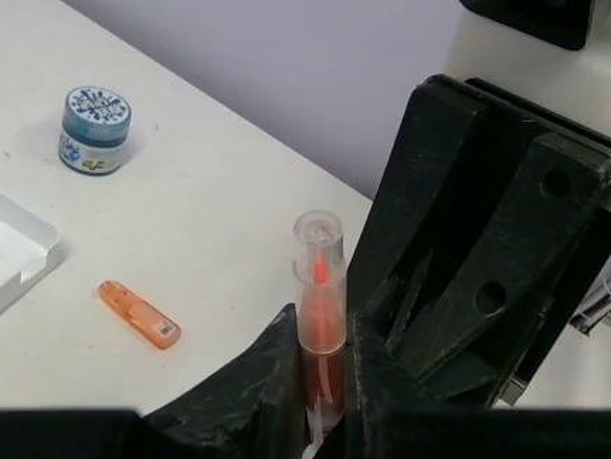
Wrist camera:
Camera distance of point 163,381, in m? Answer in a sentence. Point 163,381 sits 0.489 m from the camera.
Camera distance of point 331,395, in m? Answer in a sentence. Point 331,395 sits 0.131 m from the camera.
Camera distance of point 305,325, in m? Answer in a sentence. Point 305,325 sits 0.109 m from the camera.
